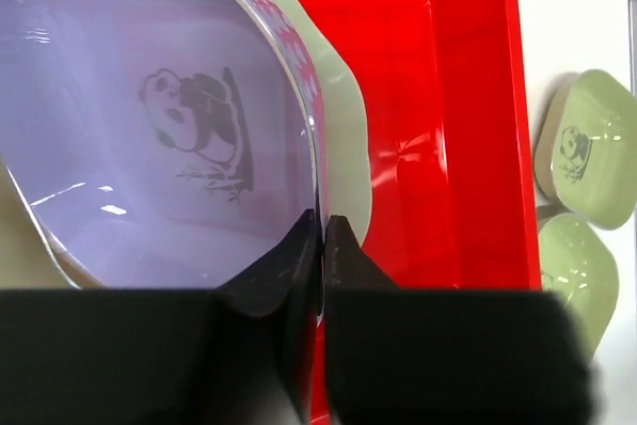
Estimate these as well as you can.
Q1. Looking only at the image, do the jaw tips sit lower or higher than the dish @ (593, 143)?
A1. lower

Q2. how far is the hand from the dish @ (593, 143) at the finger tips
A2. 16.3 in

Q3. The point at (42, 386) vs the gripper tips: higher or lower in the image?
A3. lower

